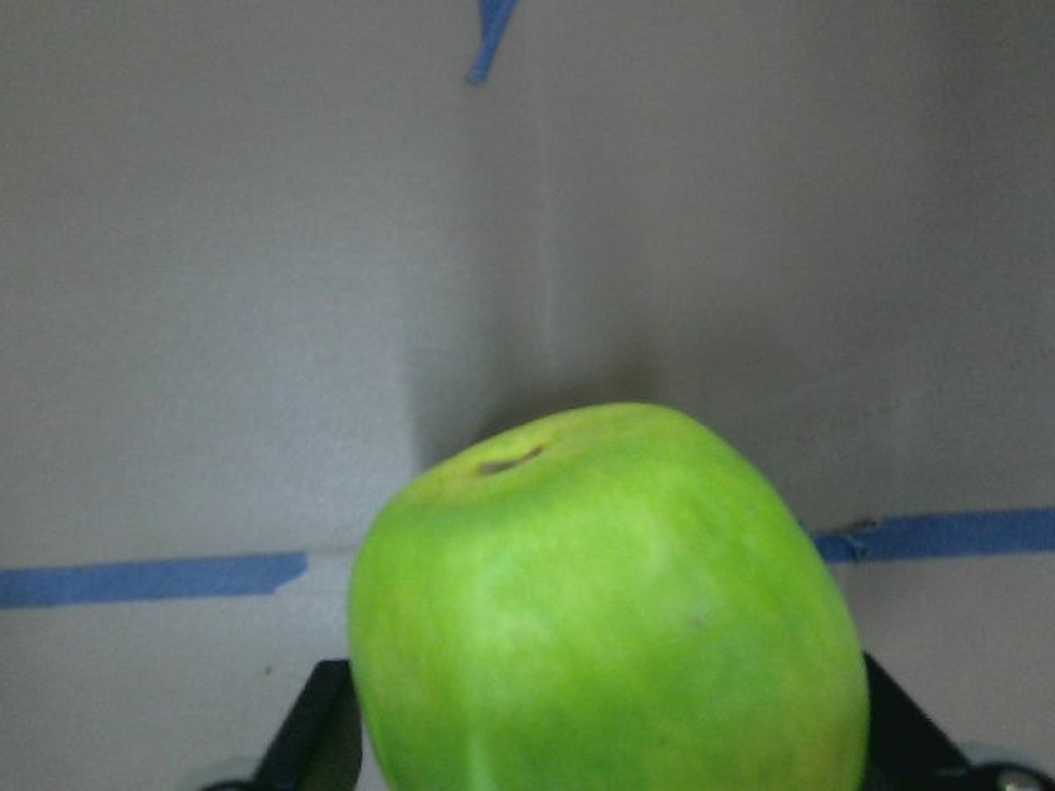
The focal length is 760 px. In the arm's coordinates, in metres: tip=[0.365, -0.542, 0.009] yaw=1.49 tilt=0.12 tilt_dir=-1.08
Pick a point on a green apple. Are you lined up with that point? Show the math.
Green apple: at (590, 605)
Spot straight below the gripper: (590, 646)
Error right in the image ≈ 0.002 m
Error up in the image ≈ 0.031 m
Image right, in the arm's axes = (cos(yaw), sin(yaw)) = (cos(1.49), sin(1.49)) = (0.081, 0.997)
Image up, in the arm's axes = (-sin(yaw), cos(yaw)) = (-0.997, 0.081)
Move = error right × image right + error up × image up = 0.002 × (0.081, 0.997) + 0.031 × (-0.997, 0.081) = (-0.031, 0.005) m
Goal = tip + move = (0.365, -0.542) + (-0.031, 0.005) = (0.334, -0.537) m
Distance to move = √((-0.031)² + 0.005²) = 0.031 m
Lined up (within 0.02 m)? 0.031 ≥ 0.02, so no
